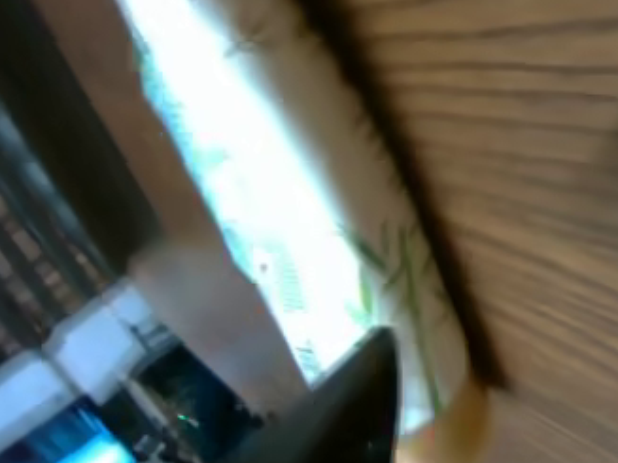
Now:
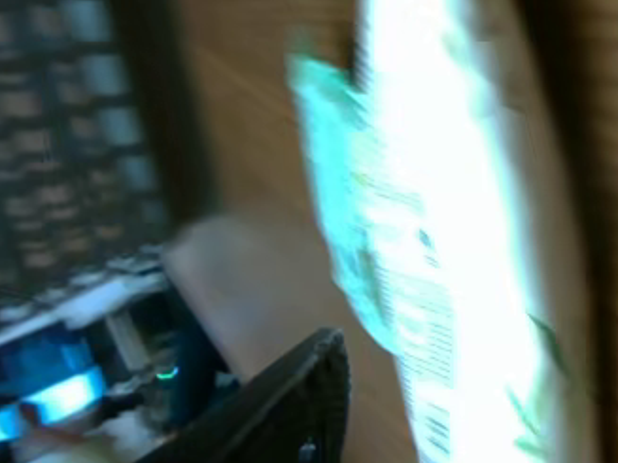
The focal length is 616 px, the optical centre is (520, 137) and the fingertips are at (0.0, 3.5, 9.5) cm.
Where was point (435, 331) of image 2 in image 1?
[282, 269]
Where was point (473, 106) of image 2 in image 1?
[220, 52]
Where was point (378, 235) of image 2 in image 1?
[219, 199]
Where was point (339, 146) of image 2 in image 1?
[177, 129]
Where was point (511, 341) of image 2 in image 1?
[333, 257]
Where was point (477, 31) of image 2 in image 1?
out of view
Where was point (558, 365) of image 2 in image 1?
[371, 261]
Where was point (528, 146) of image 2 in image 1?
[281, 72]
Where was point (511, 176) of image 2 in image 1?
[267, 101]
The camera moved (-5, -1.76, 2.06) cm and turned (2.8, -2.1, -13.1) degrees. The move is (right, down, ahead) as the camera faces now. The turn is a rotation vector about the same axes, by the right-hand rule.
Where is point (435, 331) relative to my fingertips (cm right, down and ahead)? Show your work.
Same point in image 1: (282, 269)
Lens distortion: small
With the camera's turn undone = (282, 269) rotated by (-2.8, 2.1, 13.1) degrees = (278, 244)
Disparity in x = 278 - 435 = -157 px
Pixels from centre = 278 - 520 = -242 px
Depth = (focal length * move right - pixels from centre * move ahead) / disparity = (616 * (-5) - (-242) * 2.06) / (-157) = (-3080 - (-498.52)) / (-157) = -2581.48 / (-157) = 16.4 cm
Right of the camera = (x - centre x) * depth / focal length = (435 - 520) * 16.4 / 616 = -2.3 cm
Down from the camera = (y - centre y) * depth / focal length = (331 - 137) * 16.4 / 616 = 5.2 cm
Offset = (right, down, depth) - fingertips = (-2.3, 5.2, 16.4) - (0.0, 3.5, 9.5) = (-2.3, 1.7, 6.9) cm
Between the fingers? no
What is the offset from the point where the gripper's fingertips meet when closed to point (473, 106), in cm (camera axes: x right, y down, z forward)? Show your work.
Same point in image 1: (220, 52)
Lens distortion: small
With the camera's turn undone = (220, 52) rotated by (-2.8, 2.1, 13.1) degrees = (272, 22)
Disparity in x = 272 - 473 = -201 px
Pixels from centre = 272 - 520 = -248 px
Depth = (focal length * move right - pixels from centre * move ahead) / disparity = (616 * (-5) - (-248) * 2.06) / (-201) = (-3080 - (-510.88)) / (-201) = -2569.12 / (-201) = 12.8 cm
Right of the camera = (x - centre x) * depth / focal length = (473 - 520) * 12.8 / 616 = -1.0 cm
Down from the camera = (y - centre y) * depth / focal length = (106 - 137) * 12.8 / 616 = -0.6 cm
Offset = (right, down, depth) - fingertips = (-1.0, -0.6, 12.8) - (0.0, 3.5, 9.5) = (-1.0, -4.1, 3.3) cm
Between the fingers? no
